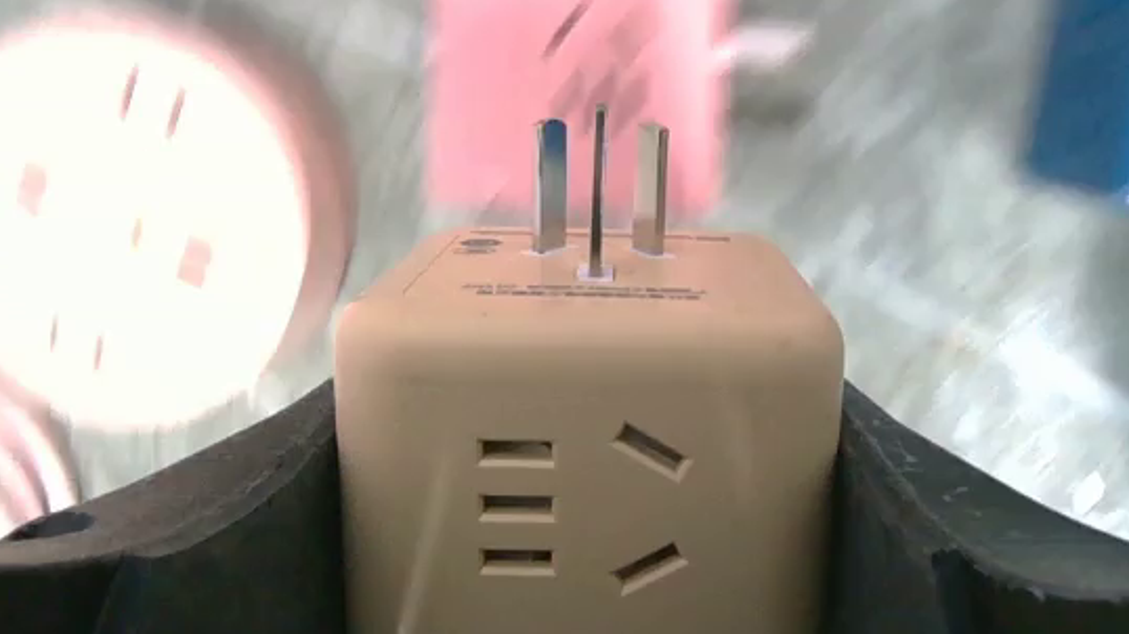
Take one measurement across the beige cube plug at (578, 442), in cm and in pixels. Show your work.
Actual size ≈ 5.3 cm
Edges: (338, 442), (836, 442)
Size in pixels = 836 − 338 = 498 px
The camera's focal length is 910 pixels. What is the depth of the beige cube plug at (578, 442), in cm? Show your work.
Depth = focal length × actual size / size in pixels = 910 × 5.3 / 498 = 9.7 cm
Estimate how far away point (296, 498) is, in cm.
9.2
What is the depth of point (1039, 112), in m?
0.225
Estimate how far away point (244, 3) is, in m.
0.241
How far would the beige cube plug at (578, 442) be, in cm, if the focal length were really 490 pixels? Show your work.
Depth = focal length × actual size / size in pixels = 490 × 5.3 / 498 = 5.2 cm
